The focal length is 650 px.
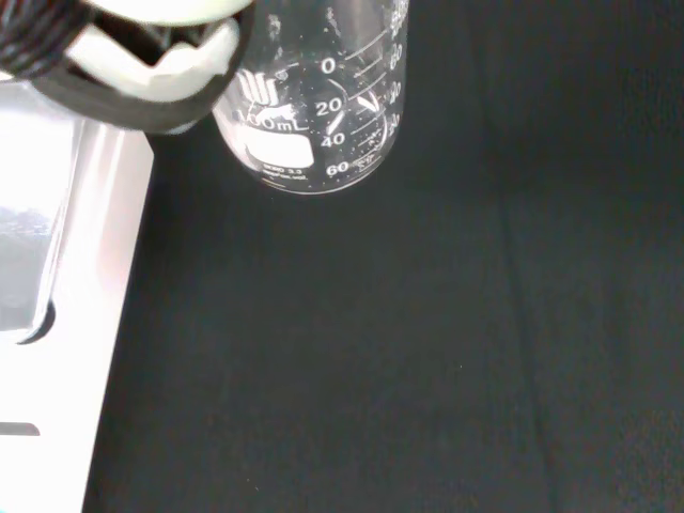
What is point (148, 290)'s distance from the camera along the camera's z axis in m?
0.360

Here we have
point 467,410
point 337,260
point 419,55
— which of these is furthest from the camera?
point 419,55

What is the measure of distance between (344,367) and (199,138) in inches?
6.82

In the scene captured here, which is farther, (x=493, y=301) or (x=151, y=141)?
(x=151, y=141)

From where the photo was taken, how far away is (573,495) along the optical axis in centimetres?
30.8

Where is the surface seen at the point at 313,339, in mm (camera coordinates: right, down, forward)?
(-17, 43, 345)

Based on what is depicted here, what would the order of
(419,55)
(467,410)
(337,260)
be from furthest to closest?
1. (419,55)
2. (337,260)
3. (467,410)

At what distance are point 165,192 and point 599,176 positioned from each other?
0.251 m

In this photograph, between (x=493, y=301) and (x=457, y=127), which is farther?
(x=457, y=127)

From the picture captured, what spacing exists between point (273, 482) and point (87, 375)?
4.02 inches

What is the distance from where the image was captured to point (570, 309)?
341mm

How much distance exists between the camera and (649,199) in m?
0.364

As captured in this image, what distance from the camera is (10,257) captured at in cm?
30.0

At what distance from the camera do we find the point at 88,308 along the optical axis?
1.020 ft

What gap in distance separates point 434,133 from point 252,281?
0.456 ft

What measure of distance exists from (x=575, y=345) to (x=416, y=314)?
0.081m

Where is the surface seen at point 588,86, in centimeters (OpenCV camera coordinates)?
(14.6, -10.3, 39.6)

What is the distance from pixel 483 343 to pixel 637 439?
0.084m

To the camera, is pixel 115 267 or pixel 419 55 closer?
pixel 115 267

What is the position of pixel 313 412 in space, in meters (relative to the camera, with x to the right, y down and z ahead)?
(-0.016, 0.078, 0.329)

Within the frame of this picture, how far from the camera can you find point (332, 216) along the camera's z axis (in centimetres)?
37.7

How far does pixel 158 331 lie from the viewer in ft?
1.146

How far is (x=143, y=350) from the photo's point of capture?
0.345 m
